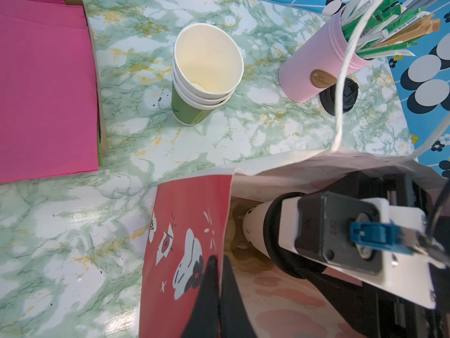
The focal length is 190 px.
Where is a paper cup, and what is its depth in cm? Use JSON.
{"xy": [208, 59], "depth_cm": 26.1}
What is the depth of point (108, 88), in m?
0.32
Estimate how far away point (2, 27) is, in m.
0.24
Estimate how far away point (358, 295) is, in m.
0.14
